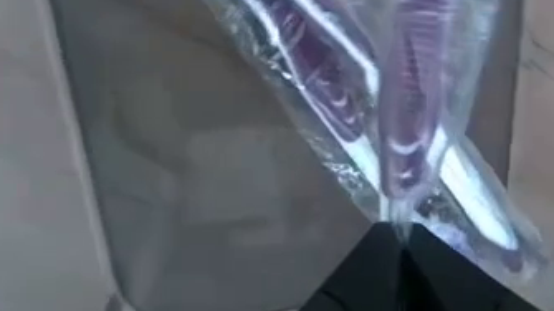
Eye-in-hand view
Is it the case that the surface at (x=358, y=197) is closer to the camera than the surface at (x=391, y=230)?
No.
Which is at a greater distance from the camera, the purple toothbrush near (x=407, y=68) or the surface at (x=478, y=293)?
I'd go with the purple toothbrush near (x=407, y=68).
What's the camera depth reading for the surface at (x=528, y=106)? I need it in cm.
15.7 centimetres, roughly.
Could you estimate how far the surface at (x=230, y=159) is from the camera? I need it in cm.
Roughly 15.0 centimetres.
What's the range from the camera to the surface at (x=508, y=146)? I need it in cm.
Somewhere near 16.1 centimetres.
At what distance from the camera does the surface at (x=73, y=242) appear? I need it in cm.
15.3 centimetres or so.
